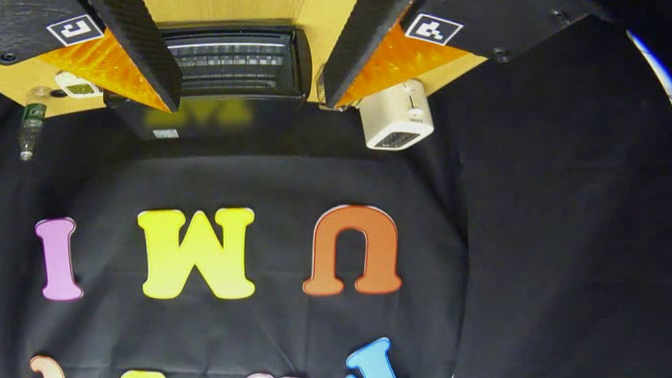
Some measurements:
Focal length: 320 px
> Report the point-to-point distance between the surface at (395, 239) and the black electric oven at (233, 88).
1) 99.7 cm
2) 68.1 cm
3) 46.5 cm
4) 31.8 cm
2
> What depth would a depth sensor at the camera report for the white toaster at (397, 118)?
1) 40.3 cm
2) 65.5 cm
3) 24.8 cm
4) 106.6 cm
2
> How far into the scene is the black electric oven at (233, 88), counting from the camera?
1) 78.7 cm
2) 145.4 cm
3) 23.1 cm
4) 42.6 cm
4
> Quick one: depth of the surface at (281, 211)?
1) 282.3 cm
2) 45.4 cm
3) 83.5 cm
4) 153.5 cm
3
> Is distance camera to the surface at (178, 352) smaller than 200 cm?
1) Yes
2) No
1
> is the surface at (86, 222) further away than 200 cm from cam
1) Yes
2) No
2
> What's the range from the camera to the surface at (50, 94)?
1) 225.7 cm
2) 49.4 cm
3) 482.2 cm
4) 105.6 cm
2
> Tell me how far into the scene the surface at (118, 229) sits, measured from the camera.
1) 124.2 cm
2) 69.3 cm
2
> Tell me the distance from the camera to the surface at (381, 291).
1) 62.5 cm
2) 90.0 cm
2
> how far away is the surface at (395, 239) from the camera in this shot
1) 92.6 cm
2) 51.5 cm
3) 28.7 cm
1
